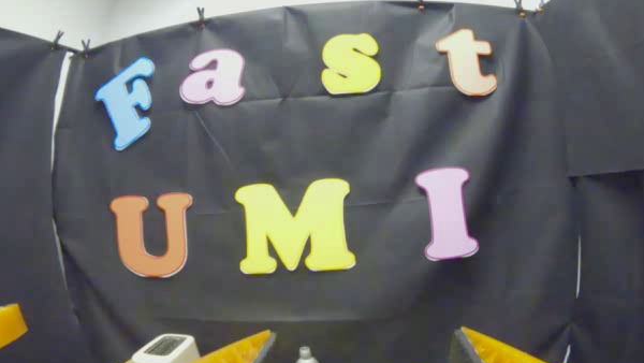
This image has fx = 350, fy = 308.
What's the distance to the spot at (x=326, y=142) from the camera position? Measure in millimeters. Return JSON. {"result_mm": 1094}
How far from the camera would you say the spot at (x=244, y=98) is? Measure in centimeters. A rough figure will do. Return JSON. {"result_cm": 111}
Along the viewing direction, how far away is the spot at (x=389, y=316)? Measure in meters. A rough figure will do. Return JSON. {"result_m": 1.01}
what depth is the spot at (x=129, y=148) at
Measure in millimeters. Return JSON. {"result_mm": 1118}
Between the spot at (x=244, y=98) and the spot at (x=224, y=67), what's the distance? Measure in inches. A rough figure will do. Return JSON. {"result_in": 6}
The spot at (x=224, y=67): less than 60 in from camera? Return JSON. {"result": true}
